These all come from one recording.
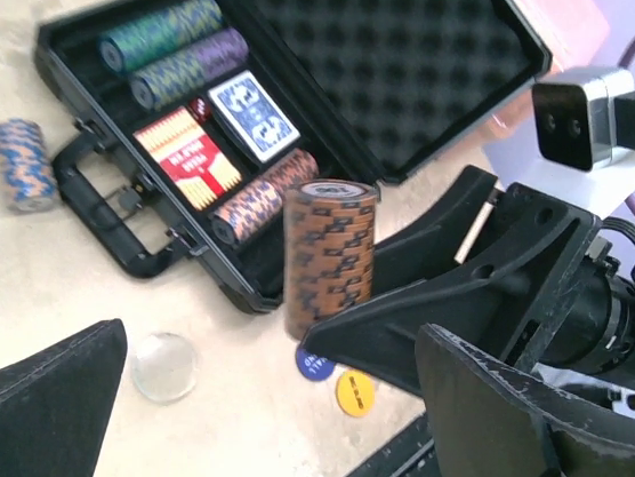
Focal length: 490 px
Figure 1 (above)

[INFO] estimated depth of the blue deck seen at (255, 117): 538 millimetres
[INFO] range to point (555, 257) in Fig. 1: 208 millimetres
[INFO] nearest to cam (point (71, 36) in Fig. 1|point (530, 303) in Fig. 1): point (530, 303) in Fig. 1
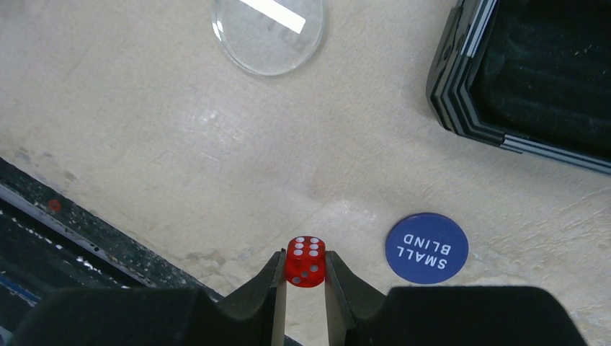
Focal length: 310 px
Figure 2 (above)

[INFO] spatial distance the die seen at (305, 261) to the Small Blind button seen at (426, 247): 98 millimetres
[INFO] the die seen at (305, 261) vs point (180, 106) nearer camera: the die seen at (305, 261)
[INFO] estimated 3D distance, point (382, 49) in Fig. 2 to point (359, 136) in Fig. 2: 47 millimetres
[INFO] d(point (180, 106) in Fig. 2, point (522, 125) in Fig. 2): 176 millimetres
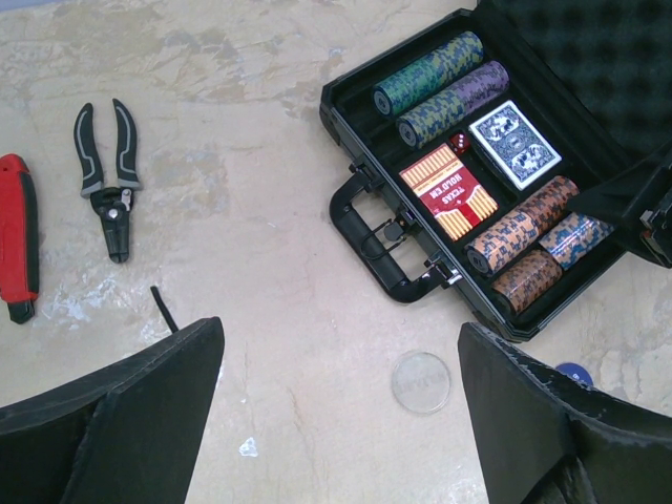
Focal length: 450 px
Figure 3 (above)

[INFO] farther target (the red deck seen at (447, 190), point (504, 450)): the red deck seen at (447, 190)
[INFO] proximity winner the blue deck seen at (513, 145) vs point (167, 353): point (167, 353)
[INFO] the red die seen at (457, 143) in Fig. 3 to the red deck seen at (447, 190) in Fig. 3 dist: 60 millimetres
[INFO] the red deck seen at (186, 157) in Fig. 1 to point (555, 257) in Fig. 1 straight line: 358 millimetres
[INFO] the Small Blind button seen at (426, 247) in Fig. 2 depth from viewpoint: 187 millimetres
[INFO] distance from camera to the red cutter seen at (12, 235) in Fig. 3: 433 millimetres
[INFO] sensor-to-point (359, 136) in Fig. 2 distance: 176 millimetres
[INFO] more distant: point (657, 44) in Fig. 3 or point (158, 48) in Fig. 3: point (158, 48) in Fig. 3
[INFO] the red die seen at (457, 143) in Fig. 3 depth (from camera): 488 millimetres
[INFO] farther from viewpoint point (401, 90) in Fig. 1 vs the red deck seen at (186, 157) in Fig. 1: point (401, 90) in Fig. 1
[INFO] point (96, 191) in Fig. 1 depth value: 422 millimetres
